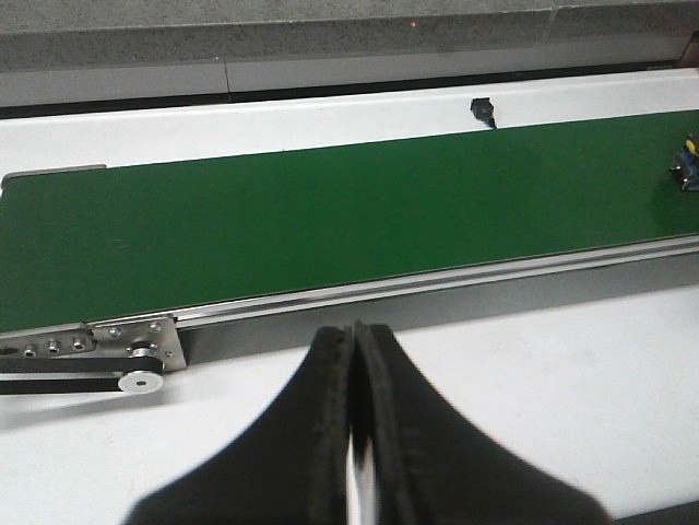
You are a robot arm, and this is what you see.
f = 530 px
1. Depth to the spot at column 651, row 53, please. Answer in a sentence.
The spot at column 651, row 53 has a depth from the camera of 69.5 centimeters.
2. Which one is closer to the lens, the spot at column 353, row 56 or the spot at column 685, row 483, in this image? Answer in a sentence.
Comparing the spot at column 353, row 56 with the spot at column 685, row 483, the nearer to the camera is the spot at column 685, row 483.
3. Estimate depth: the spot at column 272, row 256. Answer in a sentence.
Measured from the camera, the spot at column 272, row 256 is 38.3 centimeters away.
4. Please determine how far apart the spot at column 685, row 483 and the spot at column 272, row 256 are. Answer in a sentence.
The spot at column 272, row 256 lies at a distance from the spot at column 685, row 483 of about 31.7 centimeters.
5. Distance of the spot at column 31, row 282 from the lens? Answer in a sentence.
The spot at column 31, row 282 sits 36.0 centimeters from the camera.
